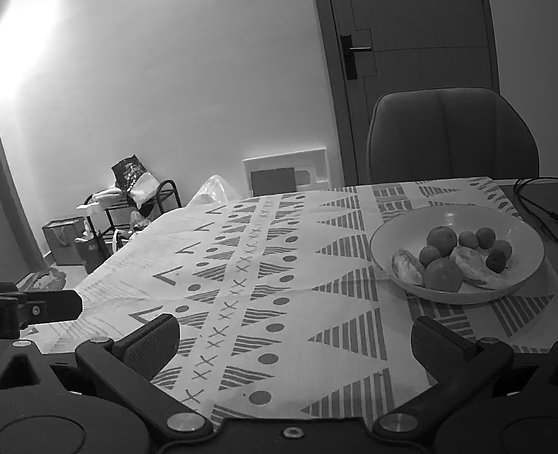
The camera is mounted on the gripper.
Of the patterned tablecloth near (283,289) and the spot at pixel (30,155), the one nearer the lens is the patterned tablecloth near (283,289).
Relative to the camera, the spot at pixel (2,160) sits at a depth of 2.12 meters.
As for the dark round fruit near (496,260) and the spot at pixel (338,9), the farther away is the spot at pixel (338,9).
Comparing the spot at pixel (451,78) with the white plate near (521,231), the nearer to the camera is the white plate near (521,231).
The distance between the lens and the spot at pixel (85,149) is 2.16 meters.
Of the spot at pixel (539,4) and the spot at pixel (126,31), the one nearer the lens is the spot at pixel (539,4).
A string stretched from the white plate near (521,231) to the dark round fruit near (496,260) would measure 0.07 meters.
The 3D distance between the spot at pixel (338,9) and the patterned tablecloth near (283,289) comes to 1.64 meters.
